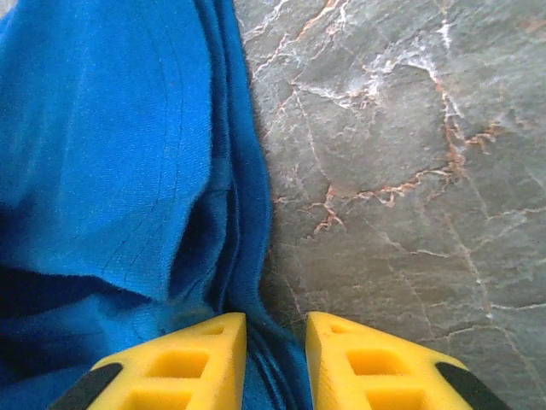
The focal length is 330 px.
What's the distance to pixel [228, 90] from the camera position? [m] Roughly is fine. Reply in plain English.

The depth is 0.09 meters.

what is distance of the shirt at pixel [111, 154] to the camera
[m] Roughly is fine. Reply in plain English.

0.10 meters from the camera.

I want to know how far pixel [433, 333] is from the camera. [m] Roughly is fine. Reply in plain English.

Estimated at 0.08 meters.

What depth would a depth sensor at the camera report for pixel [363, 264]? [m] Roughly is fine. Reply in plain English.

I'd say 0.08 meters.

